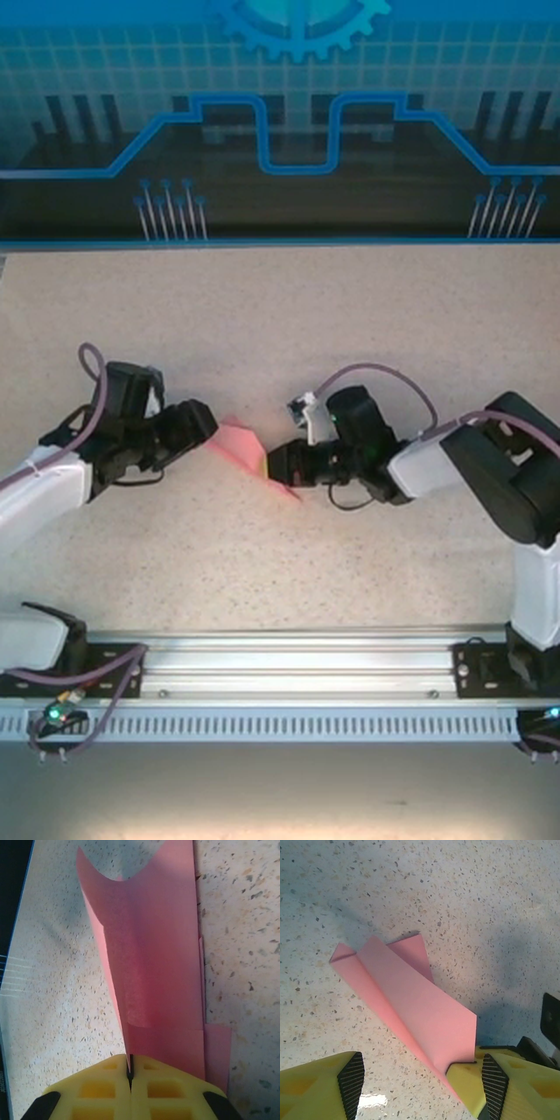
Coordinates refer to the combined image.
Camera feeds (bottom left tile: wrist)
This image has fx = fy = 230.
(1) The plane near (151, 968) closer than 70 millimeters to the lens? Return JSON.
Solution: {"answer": false}
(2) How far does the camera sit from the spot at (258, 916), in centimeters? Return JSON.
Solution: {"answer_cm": 8.4}
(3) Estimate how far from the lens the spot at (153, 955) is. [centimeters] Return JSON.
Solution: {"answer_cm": 11.8}
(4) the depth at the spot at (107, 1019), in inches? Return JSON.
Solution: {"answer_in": 5.9}
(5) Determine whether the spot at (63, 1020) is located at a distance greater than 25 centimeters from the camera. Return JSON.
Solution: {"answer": false}
